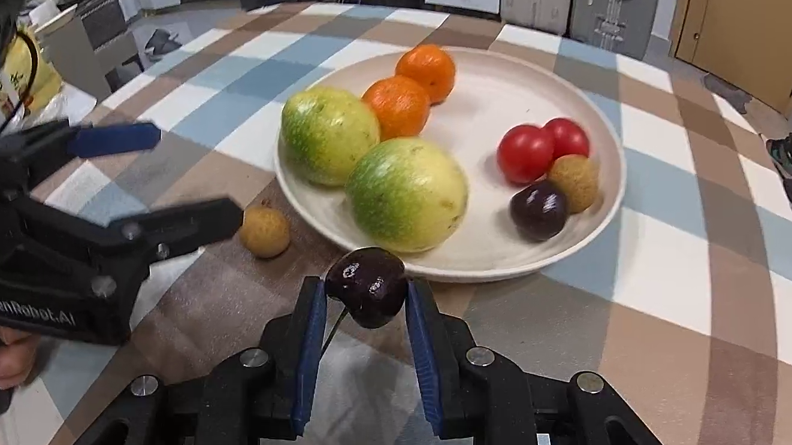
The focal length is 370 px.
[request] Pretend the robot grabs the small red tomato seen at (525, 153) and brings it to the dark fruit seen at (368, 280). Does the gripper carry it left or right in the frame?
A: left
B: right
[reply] A
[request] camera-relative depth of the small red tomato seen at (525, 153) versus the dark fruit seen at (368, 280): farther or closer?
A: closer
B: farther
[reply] B
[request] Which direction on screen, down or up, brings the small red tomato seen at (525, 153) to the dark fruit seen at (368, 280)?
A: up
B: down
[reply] B
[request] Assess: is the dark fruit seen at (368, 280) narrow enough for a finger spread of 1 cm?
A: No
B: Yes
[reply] A
